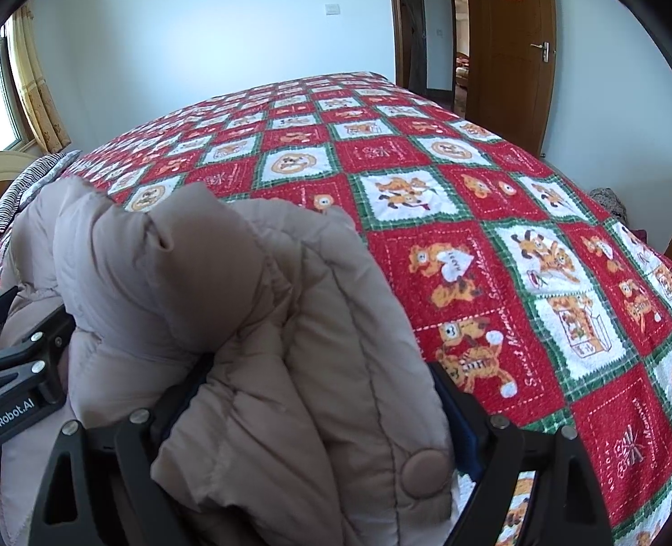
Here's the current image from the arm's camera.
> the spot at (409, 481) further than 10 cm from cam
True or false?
False
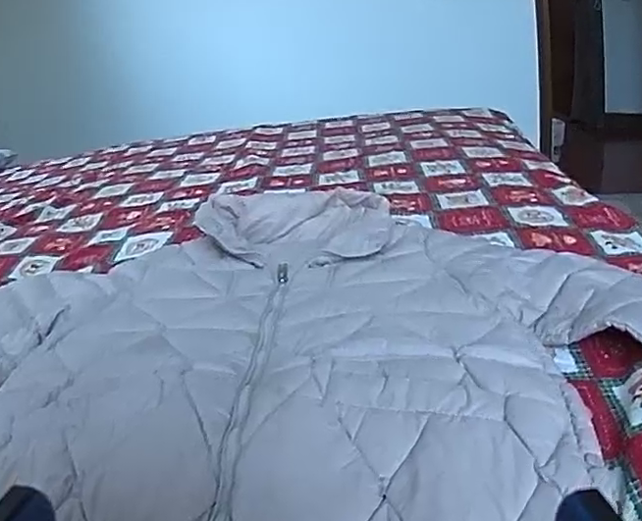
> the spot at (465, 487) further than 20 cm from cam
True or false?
True
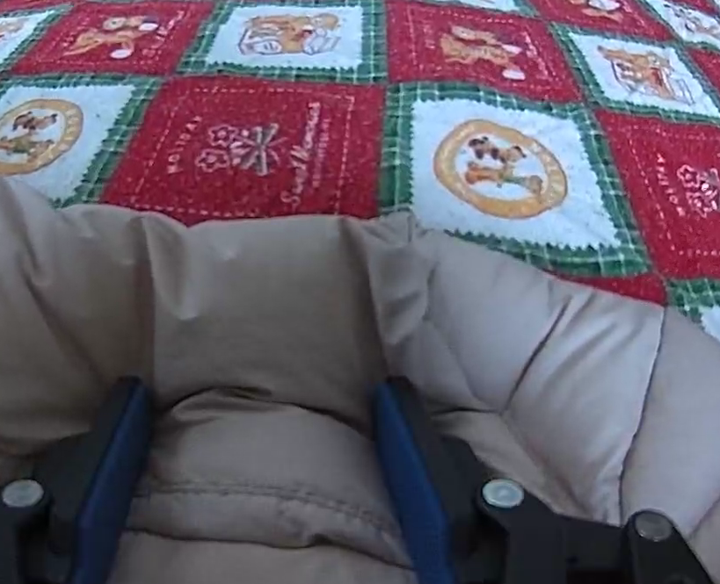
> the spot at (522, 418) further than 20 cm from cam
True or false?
False
